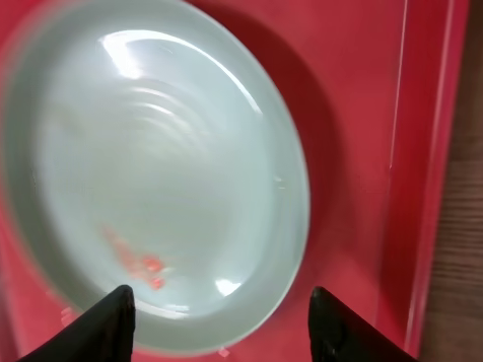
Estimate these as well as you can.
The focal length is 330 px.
[INFO] end effector to the white plate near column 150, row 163 axial (centimetres): 9.2
[INFO] the red tray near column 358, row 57 offset from fingertips along pointing direction (centimetres): 6.3
[INFO] the red tray left or right of hand: right
[INFO] the white plate horizontal side vs hand: left
